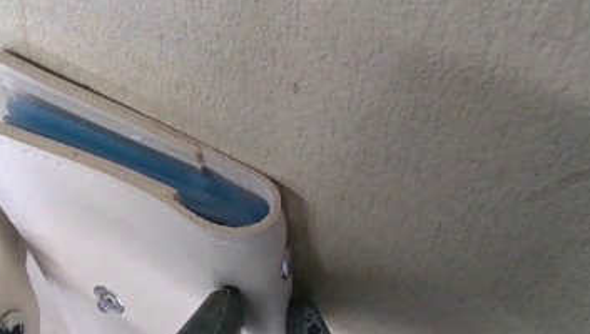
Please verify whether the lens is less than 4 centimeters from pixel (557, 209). nope
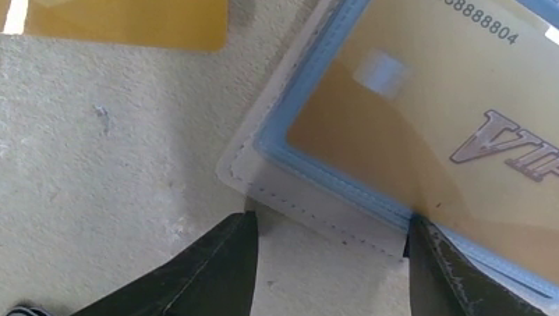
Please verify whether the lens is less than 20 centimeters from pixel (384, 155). yep
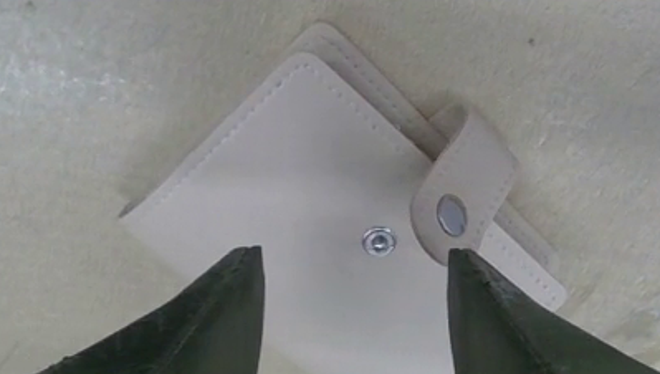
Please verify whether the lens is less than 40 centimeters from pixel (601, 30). yep
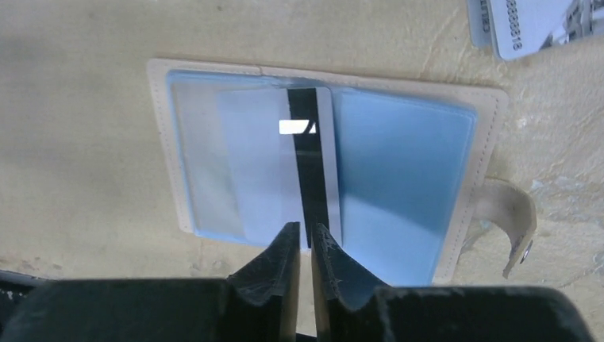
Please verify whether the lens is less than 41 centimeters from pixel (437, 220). yep
